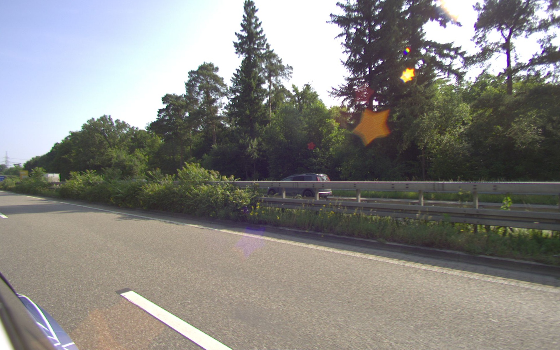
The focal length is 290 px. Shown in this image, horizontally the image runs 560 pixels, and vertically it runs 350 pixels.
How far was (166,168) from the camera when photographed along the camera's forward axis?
220 feet

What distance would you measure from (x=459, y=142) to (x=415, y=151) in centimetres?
648

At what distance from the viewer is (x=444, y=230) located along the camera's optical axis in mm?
5662

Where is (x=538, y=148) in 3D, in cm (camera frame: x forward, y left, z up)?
(2366, -2137, 199)

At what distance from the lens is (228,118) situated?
48.8 metres

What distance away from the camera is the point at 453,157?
91.7 feet

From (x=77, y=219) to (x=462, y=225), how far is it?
1257 centimetres

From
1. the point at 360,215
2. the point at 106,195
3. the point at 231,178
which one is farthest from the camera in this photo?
the point at 106,195

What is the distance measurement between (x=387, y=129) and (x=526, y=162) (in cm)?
1202

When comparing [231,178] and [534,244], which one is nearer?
[534,244]

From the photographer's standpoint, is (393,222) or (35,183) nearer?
(393,222)

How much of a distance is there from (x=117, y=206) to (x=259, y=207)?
9938 mm

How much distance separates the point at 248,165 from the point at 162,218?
37218 millimetres

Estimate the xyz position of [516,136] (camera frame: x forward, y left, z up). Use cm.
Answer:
(2504, -2076, 311)

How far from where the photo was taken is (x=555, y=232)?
548 cm

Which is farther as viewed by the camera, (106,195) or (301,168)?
(301,168)

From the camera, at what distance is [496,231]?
5.50 m

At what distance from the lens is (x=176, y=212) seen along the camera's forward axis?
38.9 ft

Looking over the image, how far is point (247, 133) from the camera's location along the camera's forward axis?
48.4m

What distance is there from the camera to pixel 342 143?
37.6 metres

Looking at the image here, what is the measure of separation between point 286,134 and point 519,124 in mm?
25436

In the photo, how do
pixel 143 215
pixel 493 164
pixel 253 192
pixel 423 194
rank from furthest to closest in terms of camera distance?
pixel 493 164, pixel 143 215, pixel 253 192, pixel 423 194

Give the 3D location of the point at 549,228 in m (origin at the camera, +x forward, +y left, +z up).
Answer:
(5.15, -4.84, -0.93)
